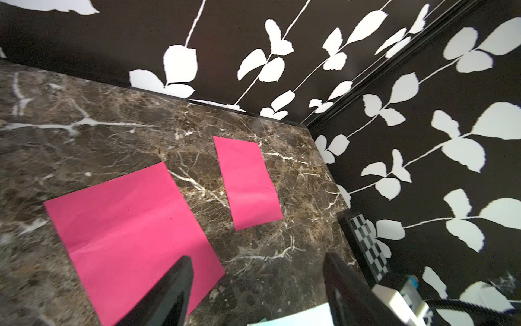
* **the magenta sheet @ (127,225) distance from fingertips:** 24 cm
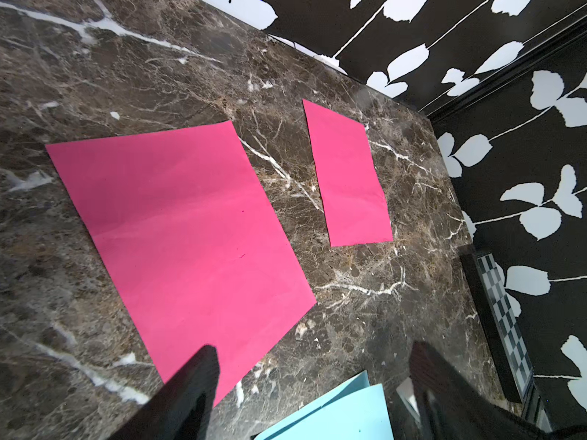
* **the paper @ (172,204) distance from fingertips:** 17 cm
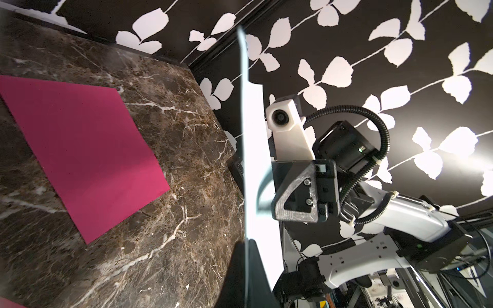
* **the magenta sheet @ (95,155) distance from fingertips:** 27 cm
